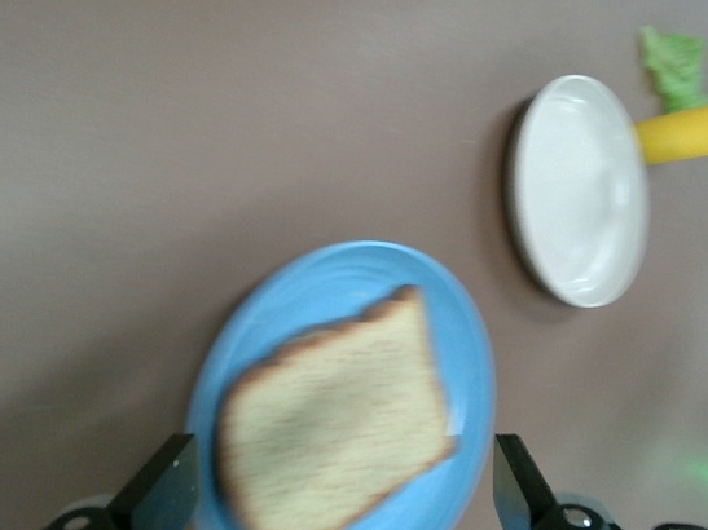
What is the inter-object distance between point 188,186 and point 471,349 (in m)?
0.212

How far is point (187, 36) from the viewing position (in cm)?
25.9

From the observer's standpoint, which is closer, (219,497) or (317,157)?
(219,497)

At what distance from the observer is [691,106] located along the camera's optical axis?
598mm

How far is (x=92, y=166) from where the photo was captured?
233 millimetres

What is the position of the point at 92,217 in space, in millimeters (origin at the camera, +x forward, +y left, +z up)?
(233, 119, 22)

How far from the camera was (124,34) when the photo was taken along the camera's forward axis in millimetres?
242

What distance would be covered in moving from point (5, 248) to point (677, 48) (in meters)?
0.689

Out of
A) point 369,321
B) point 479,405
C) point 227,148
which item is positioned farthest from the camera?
point 479,405

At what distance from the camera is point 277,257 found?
28.6 cm

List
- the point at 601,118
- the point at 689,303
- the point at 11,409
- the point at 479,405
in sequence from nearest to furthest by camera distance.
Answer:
the point at 11,409
the point at 479,405
the point at 601,118
the point at 689,303

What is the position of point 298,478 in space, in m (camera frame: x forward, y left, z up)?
(0.259, 0.028, -0.110)

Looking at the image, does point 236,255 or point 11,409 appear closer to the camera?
point 11,409

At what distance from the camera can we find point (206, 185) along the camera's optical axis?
26.3 centimetres

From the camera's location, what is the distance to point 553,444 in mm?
435

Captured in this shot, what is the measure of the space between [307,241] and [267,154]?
5.4cm

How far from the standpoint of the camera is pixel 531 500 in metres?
0.113

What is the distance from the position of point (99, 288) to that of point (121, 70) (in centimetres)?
10.4

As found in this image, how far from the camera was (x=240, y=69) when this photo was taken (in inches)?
10.83

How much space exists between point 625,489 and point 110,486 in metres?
0.498

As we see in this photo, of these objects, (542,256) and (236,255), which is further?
(542,256)

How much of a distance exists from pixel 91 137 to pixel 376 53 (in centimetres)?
18.5

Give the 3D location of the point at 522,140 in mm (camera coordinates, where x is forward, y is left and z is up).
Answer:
(377, -129, 96)
